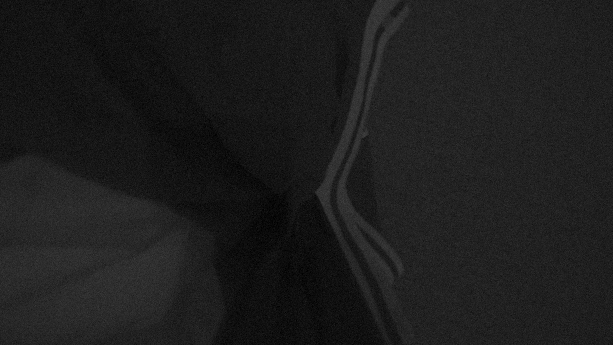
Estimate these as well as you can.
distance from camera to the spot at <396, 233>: 11.3 cm
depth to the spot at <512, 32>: 14.1 cm
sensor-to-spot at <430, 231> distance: 11.6 cm
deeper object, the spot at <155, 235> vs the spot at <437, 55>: the spot at <437, 55>
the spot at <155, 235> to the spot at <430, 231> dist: 11.8 cm
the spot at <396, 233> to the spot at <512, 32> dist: 13.3 cm
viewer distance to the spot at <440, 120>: 12.3 cm
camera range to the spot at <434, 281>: 11.5 cm
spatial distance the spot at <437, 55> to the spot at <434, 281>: 10.8 cm
